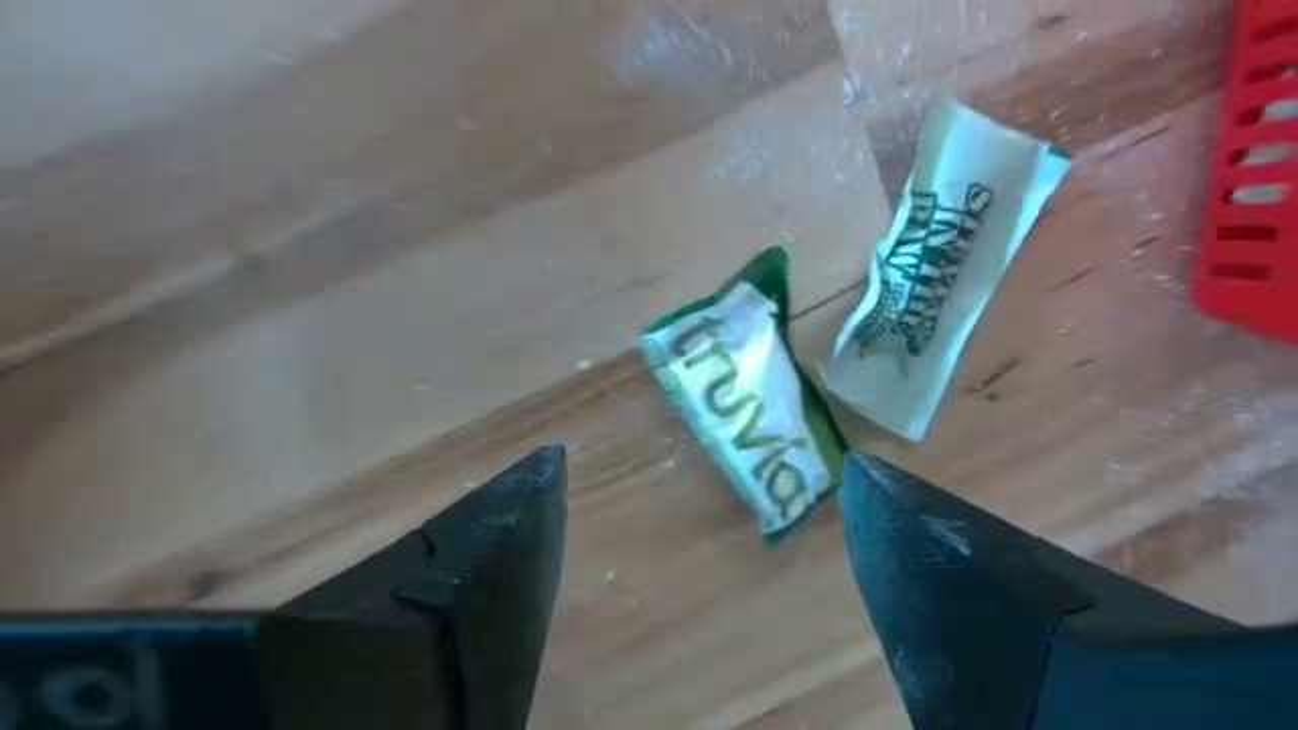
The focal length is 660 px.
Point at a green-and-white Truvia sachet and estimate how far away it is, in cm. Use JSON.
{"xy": [988, 173], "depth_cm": 12.5}
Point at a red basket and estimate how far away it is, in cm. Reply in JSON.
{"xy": [1246, 272], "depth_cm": 12.3}
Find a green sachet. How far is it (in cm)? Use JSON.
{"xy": [718, 355], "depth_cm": 12.0}
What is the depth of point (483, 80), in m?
0.111
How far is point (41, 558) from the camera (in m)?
0.119
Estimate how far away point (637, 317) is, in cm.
12.4
